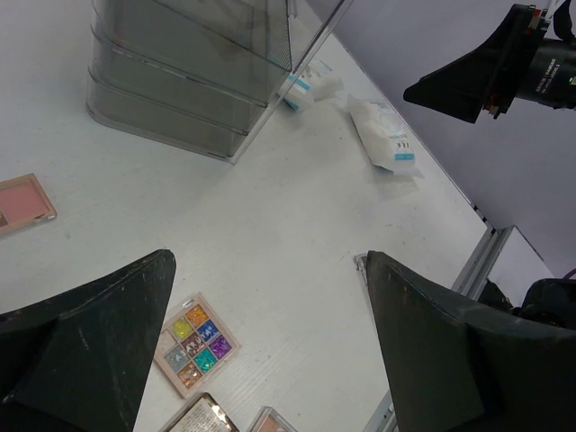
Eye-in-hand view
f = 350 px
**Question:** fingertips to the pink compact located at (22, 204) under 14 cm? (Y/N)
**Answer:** N

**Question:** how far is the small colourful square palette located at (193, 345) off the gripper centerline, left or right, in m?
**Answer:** Left by 0.080 m

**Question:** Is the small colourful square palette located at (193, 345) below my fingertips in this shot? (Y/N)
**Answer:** Y

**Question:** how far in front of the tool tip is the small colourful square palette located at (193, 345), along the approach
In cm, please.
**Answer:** 3.9 cm

